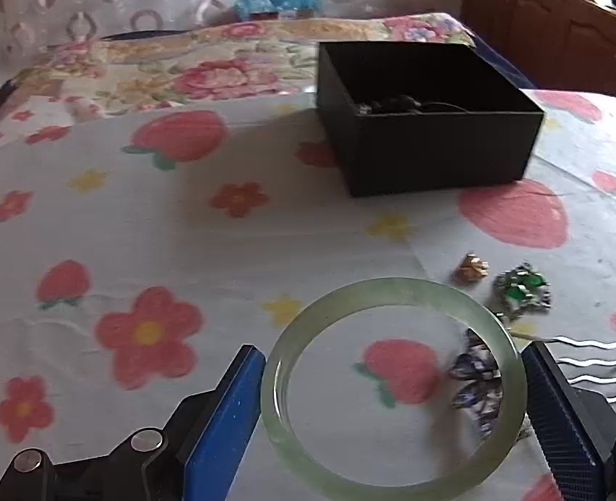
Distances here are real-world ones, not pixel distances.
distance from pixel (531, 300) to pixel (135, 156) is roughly 279 millimetres
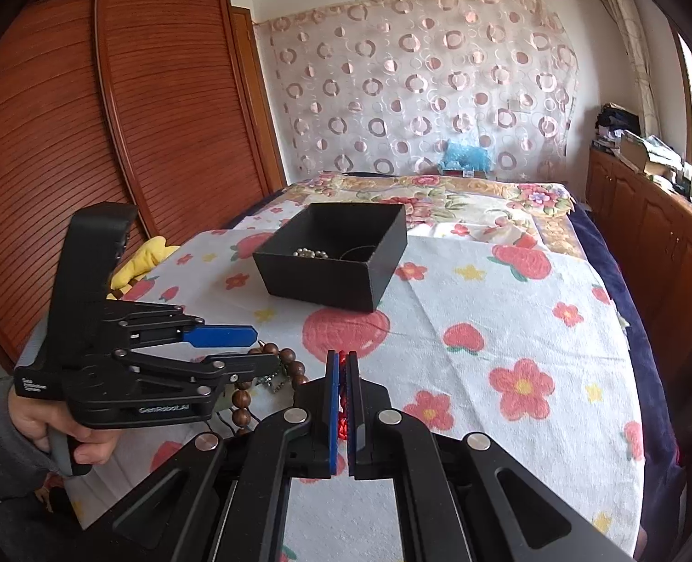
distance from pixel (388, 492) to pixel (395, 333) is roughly 133 millimetres
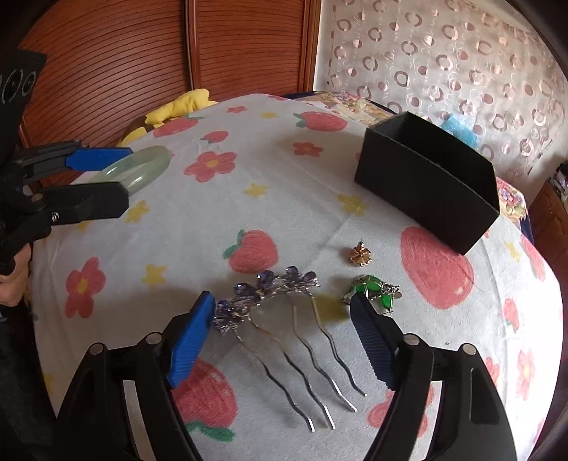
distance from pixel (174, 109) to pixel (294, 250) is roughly 577 millimetres
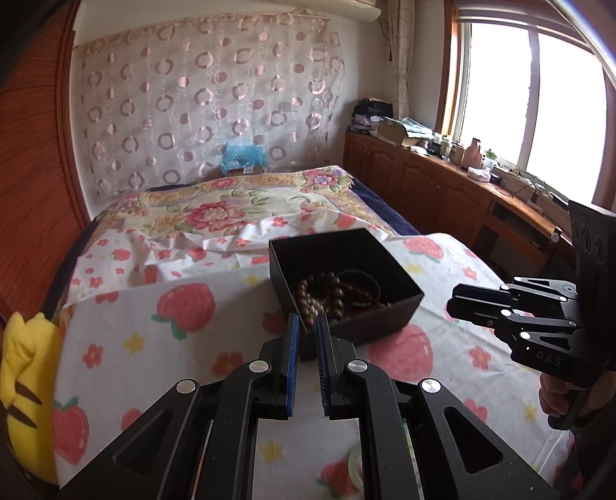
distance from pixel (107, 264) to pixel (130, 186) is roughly 1396 millimetres
